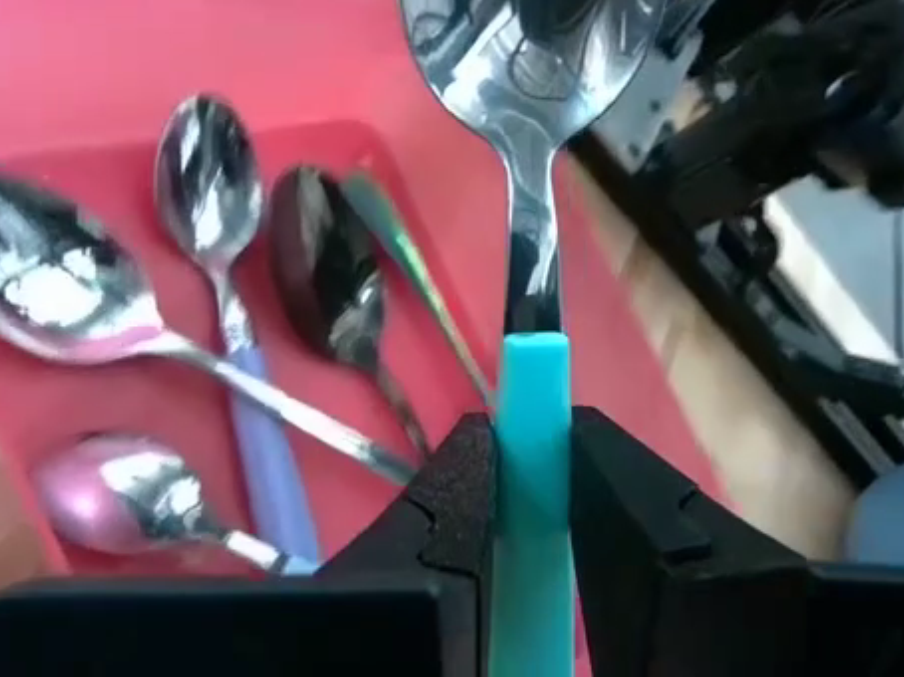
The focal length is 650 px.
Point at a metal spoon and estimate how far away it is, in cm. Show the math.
Location: (325, 267)
Edge pixels: (297, 330), (383, 306)
Size in pixels = sqrt((383 - 297)^2 + (330 - 306)^2) = 89 px
Physical size: about 2.9 cm
Distance = focal length * physical size / size in pixels = 650 * 2.9 / 89 = 21.2 cm
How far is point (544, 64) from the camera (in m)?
0.11
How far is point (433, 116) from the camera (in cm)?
26.8
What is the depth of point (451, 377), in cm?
24.8
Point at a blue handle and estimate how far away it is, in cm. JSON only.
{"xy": [532, 596], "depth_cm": 8.9}
